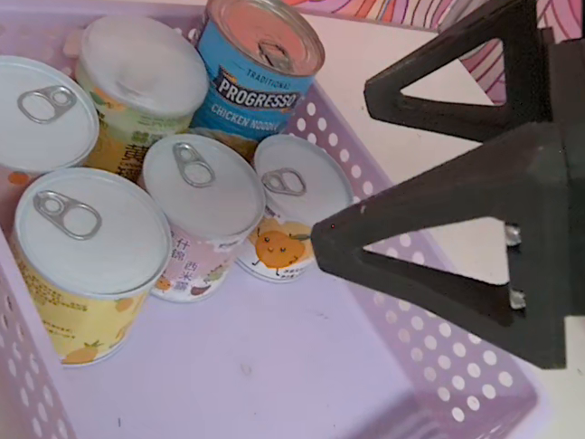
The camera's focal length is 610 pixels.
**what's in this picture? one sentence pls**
A black two-fingered gripper is over a light purple plastic basket holding several cans, including a blue Progresso chicken noodle soup.

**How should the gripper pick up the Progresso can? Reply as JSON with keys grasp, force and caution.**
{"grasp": "close the fingers around opposite sides of the can body and lift straight up", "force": "firm enough to stop the can slipping", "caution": "don't catch the pull tab or knock the neighbouring cans"}

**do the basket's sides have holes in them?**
Yes, round holes.

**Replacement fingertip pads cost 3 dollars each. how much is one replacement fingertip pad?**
3 dollars

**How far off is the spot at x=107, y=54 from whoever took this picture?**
The depth is 34.5 centimetres.

